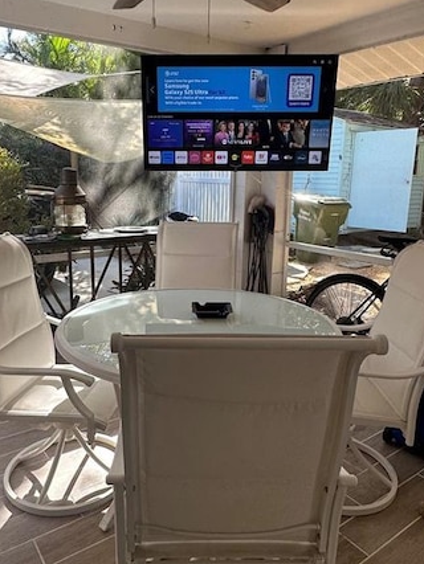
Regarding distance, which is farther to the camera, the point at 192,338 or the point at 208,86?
the point at 208,86

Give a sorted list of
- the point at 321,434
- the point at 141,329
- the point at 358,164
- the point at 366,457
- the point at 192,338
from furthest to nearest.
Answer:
1. the point at 358,164
2. the point at 366,457
3. the point at 141,329
4. the point at 321,434
5. the point at 192,338

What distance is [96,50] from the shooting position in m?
3.54

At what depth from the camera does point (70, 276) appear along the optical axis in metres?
3.82

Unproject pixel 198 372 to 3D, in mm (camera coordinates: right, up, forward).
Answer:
(-33, -187, 941)

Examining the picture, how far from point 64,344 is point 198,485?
2.94 feet

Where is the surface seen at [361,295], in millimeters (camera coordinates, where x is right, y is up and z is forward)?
(1202, -106, 3759)

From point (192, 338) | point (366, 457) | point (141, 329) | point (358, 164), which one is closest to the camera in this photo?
point (192, 338)

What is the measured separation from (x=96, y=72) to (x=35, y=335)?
2.40m

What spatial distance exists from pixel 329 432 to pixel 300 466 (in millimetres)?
110

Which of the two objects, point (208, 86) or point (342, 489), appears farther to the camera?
point (208, 86)

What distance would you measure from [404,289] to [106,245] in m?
2.51

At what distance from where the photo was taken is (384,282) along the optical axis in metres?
3.61

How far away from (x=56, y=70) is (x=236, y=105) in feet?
4.80

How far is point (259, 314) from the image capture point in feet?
7.31

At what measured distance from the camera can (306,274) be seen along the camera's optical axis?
4.38 metres

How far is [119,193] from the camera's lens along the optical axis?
3.95 metres

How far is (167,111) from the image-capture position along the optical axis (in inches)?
109

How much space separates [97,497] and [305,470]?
1332 millimetres

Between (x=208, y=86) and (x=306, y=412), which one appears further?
(x=208, y=86)

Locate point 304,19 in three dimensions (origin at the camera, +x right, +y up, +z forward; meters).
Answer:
(0.69, 2.01, 3.42)

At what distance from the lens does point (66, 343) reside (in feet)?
5.81

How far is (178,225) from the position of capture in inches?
115
